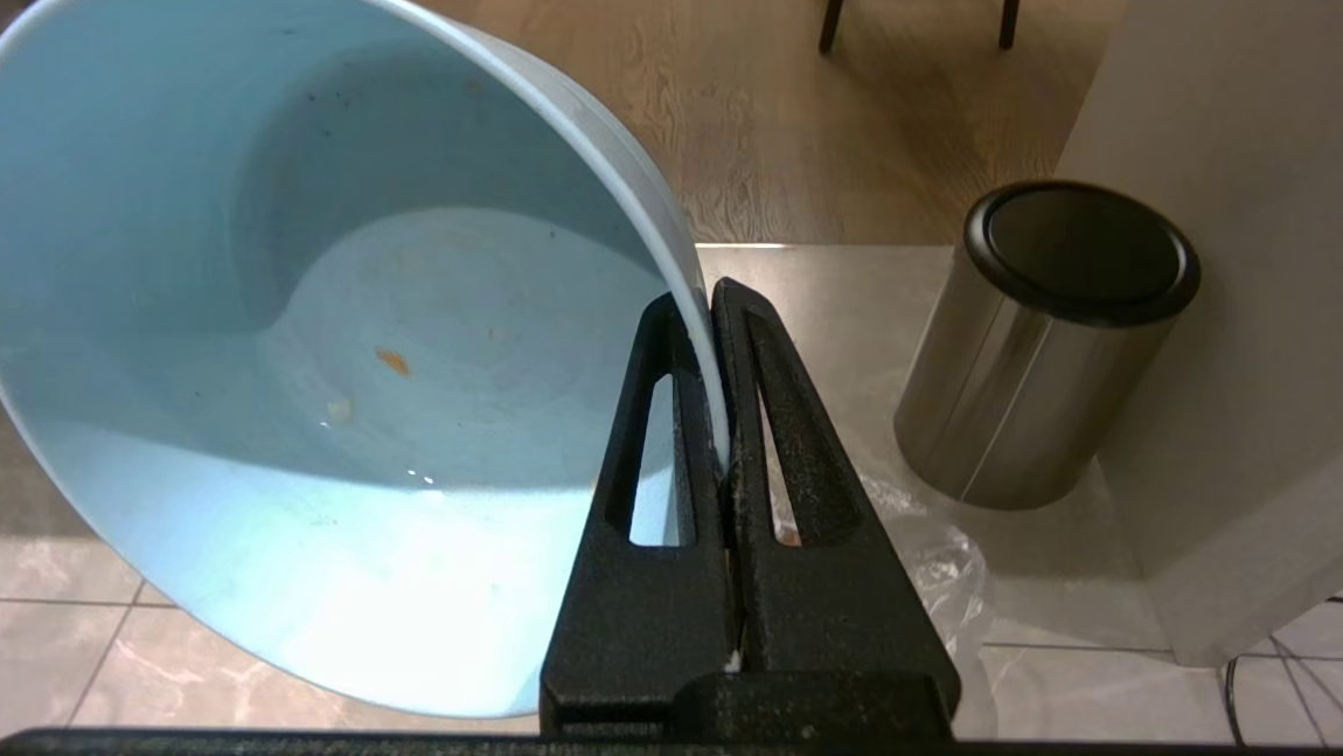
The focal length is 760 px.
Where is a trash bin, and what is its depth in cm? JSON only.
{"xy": [1071, 284], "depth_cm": 67.4}
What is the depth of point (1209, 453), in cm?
70.1
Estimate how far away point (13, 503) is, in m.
0.934
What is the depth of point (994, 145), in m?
1.378
